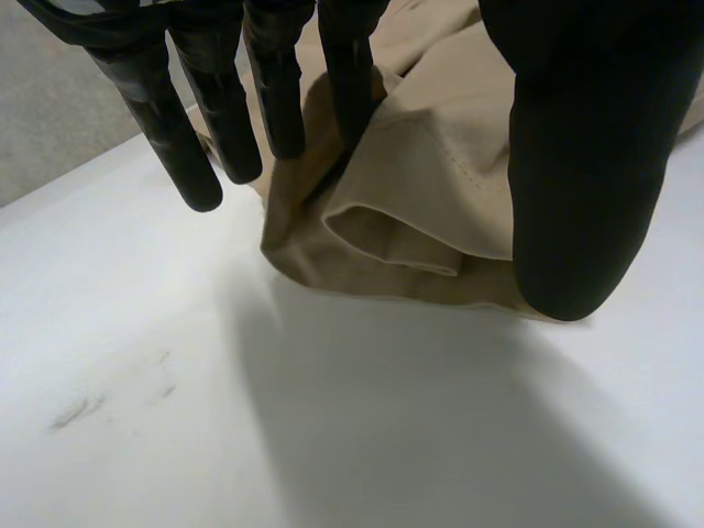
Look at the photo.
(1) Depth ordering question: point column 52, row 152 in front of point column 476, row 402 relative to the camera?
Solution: no
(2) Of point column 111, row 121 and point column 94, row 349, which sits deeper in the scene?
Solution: point column 111, row 121
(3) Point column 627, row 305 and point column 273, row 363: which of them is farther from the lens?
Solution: point column 273, row 363
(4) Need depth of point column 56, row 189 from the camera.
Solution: 570 millimetres
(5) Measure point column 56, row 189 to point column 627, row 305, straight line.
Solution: 659 millimetres
